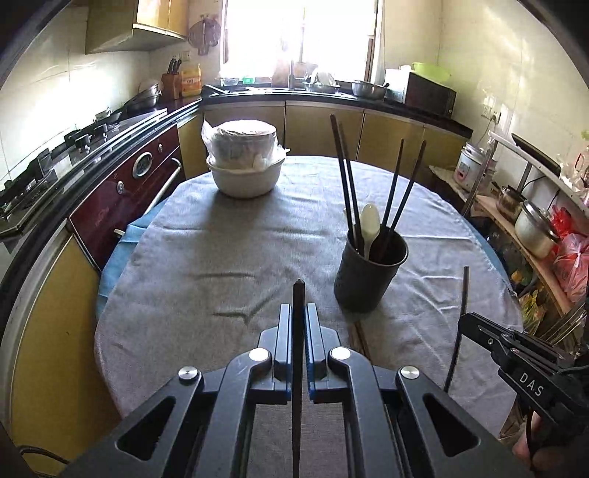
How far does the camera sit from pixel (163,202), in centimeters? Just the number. 49.1
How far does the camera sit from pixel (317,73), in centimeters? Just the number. 105.0
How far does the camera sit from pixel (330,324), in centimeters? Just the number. 29.4
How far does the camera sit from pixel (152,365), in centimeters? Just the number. 22.5
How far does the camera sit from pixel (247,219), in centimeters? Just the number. 44.3
